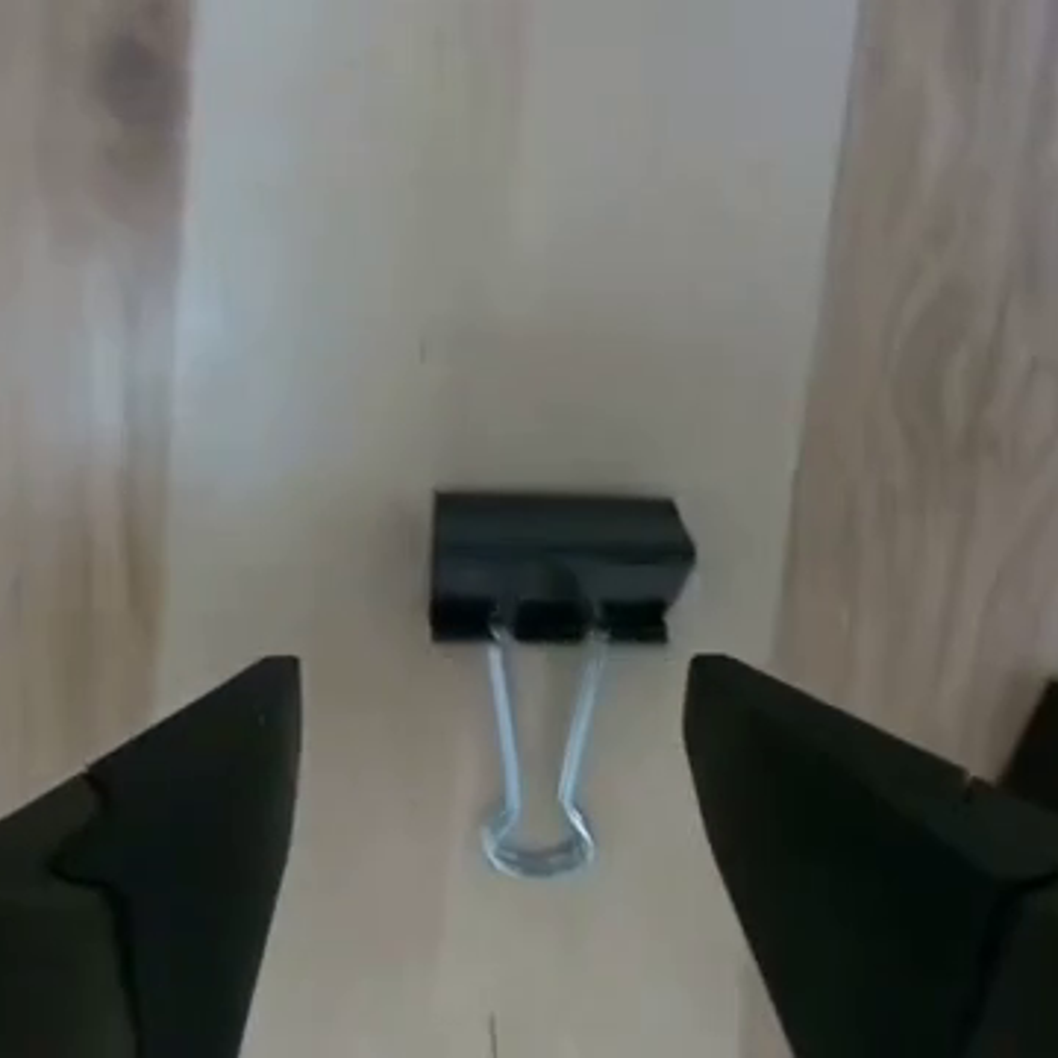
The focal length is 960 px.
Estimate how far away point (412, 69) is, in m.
0.13
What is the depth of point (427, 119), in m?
0.13
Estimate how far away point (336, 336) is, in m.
0.13
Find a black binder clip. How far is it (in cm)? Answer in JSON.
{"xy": [559, 568], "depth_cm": 12.6}
